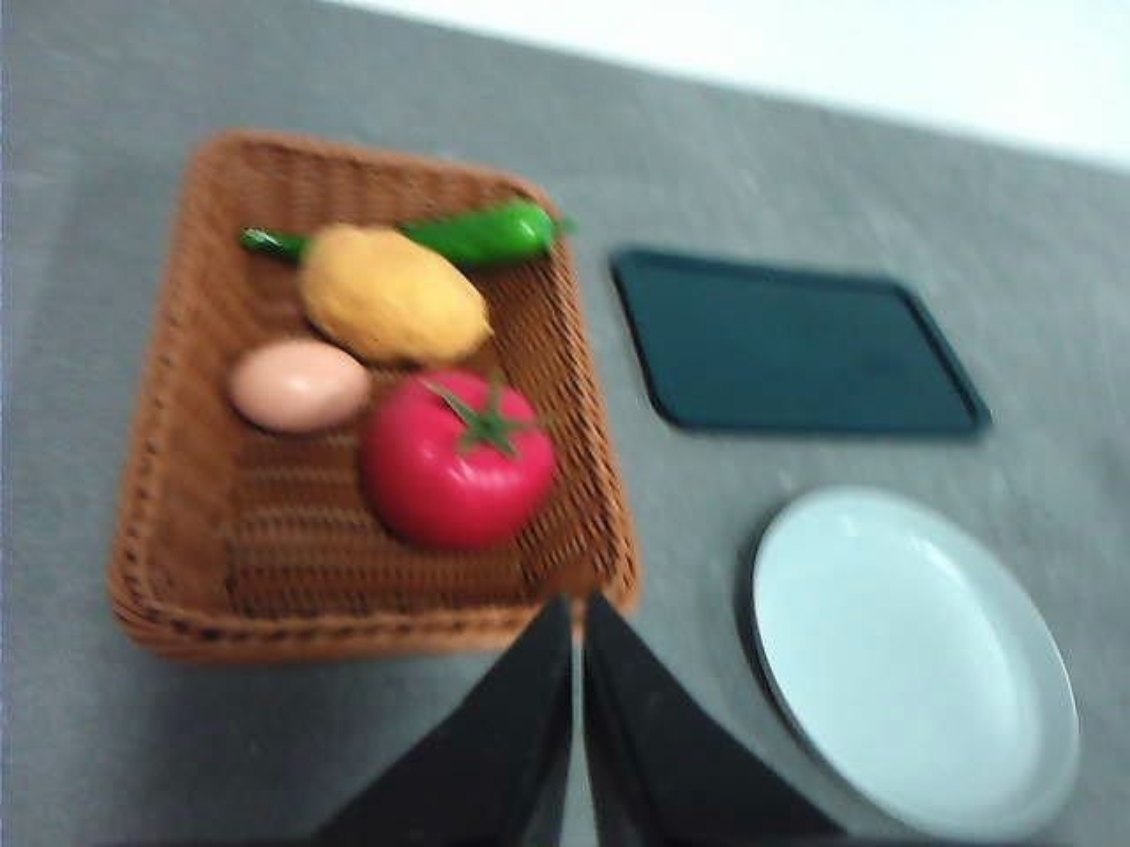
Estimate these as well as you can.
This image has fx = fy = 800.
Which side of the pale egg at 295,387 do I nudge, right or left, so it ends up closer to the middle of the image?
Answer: Left
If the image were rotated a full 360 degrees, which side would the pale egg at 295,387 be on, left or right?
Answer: Left
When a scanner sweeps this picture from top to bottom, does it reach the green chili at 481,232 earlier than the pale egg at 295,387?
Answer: Yes
